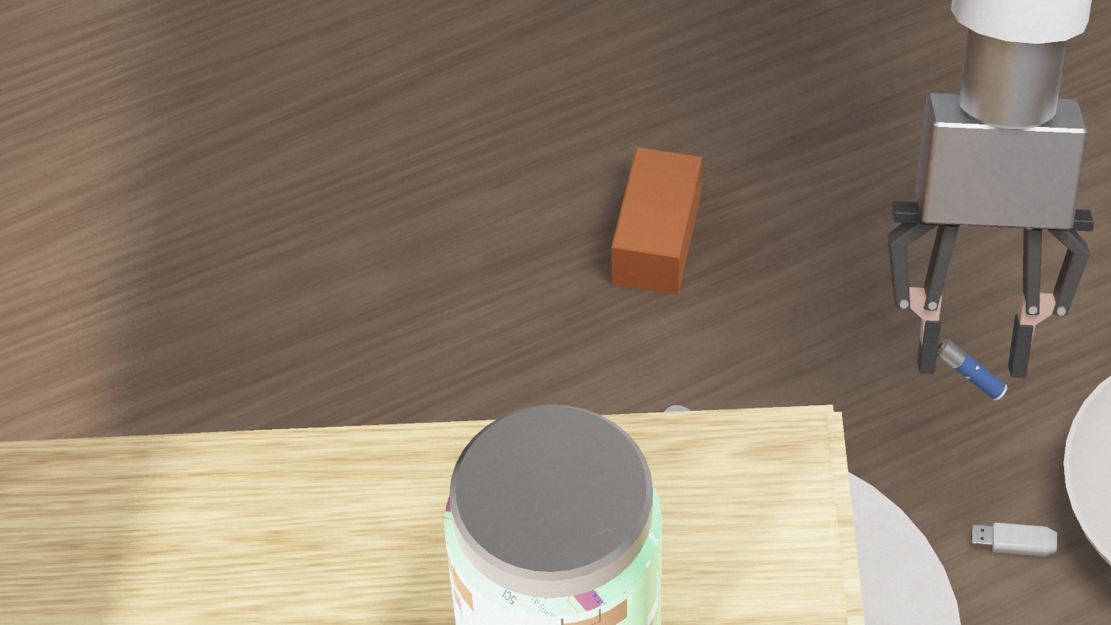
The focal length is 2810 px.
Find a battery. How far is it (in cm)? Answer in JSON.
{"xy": [971, 370], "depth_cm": 149.9}
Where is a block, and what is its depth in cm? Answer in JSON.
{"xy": [656, 220], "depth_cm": 168.5}
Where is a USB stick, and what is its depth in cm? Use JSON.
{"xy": [1015, 538], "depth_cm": 159.3}
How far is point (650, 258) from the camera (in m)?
1.68
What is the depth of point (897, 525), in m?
1.59
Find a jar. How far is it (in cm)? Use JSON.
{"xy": [554, 523], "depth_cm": 86.0}
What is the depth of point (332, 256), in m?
1.73
